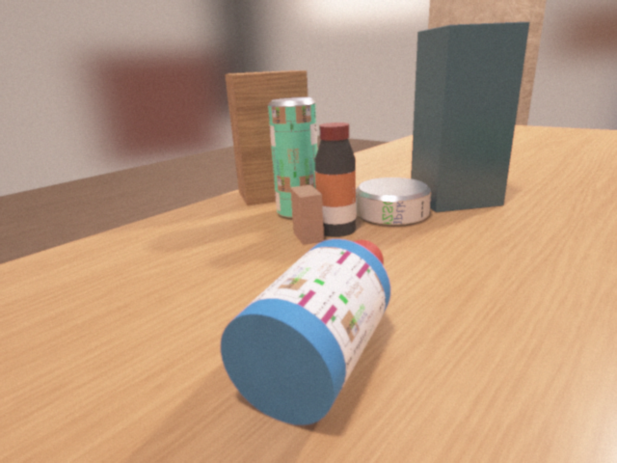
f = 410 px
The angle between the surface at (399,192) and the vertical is 88°.
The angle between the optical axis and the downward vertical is 68°.
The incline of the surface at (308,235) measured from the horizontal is 90°.
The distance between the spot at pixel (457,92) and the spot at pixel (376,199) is 0.141 metres.
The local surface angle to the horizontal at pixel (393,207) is 90°.
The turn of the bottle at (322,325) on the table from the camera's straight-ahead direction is 28°.
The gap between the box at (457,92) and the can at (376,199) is 0.008 metres.
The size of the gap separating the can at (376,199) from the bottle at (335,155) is 0.015 metres.
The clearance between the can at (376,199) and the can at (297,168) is 0.044 metres.
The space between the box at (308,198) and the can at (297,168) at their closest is 0.033 metres.
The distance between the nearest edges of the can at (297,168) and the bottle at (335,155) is 0.026 metres.
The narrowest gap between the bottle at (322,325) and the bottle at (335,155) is 0.110 metres.
